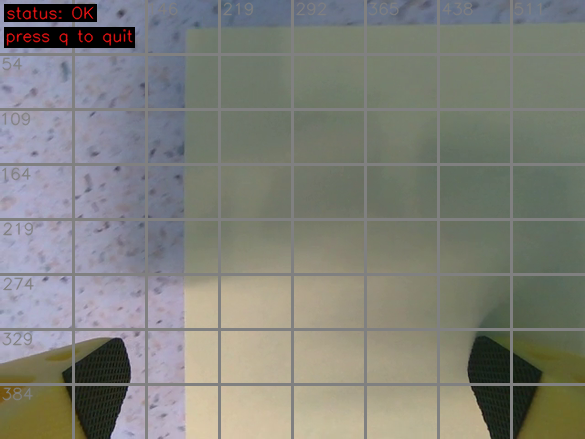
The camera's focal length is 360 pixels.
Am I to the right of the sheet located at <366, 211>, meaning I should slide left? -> no
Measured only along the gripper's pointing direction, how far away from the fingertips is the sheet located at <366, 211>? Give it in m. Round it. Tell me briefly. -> Approximately 0.02 meters.
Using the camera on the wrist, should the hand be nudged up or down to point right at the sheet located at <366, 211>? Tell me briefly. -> In the picture, up.
